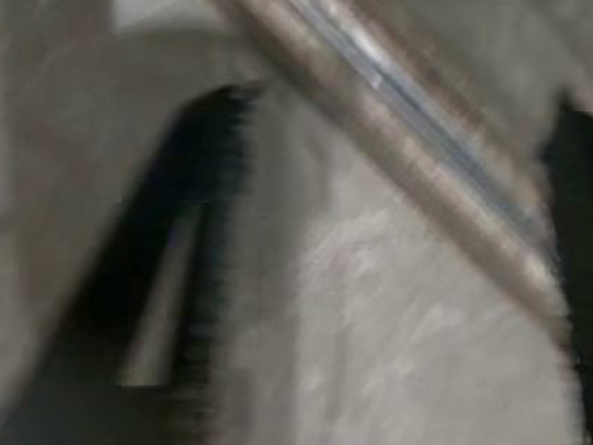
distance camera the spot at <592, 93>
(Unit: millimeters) 453
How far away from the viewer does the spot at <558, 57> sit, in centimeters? 43.1
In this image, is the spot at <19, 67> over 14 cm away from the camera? Yes
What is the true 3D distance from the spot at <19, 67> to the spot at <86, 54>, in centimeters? 2.6
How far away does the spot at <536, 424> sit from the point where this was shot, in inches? 20.4
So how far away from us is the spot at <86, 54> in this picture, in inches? 14.2
